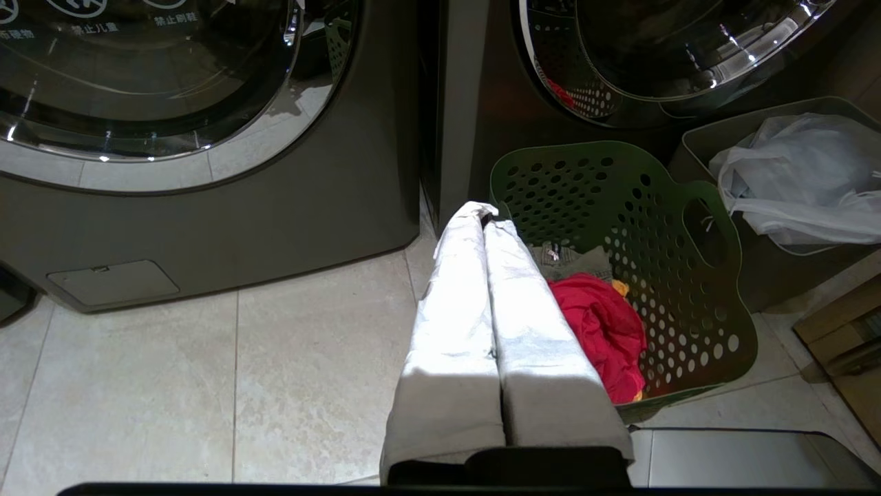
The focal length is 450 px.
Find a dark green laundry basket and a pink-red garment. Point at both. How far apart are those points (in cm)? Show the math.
Dark green laundry basket: at (619, 200), depth ≈ 75.2 cm
Pink-red garment: at (599, 324), depth ≈ 65.8 cm
Gap in the image plane ≈ 20.3 cm
Depth gap = 75.2 − 65.8 = 9.4 cm
Total distance = √(gap in the image plane² + depth gap²) = √(20.3² + 9.4²) = 22.4 cm
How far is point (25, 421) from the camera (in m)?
0.712
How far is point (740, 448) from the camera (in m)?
0.498
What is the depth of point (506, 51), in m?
0.574
